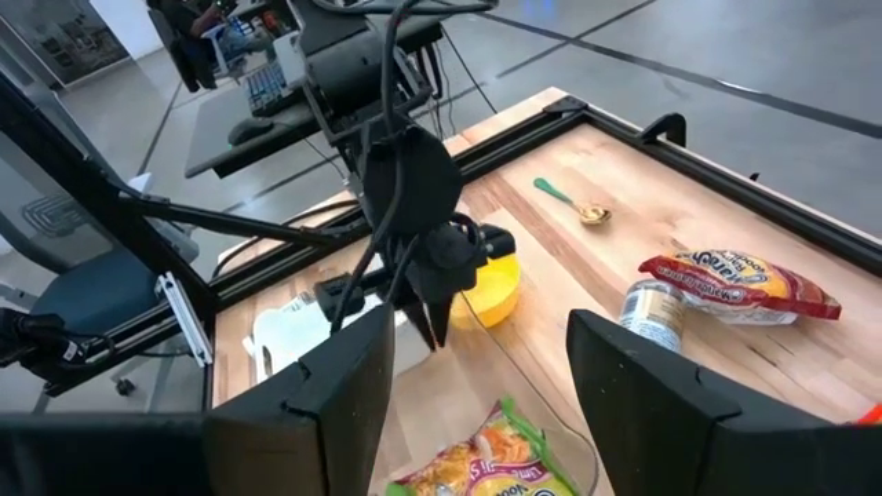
Question: For a grab at the centre of this view, which way should the robot correct to get the noodle packet @ (736, 287), right or left?
Answer: right

Question: If the image is split into two equal columns numbered 0 and 1 from the right, which holds the noodle packet @ (736, 287), column 1 or column 0?
Answer: column 0

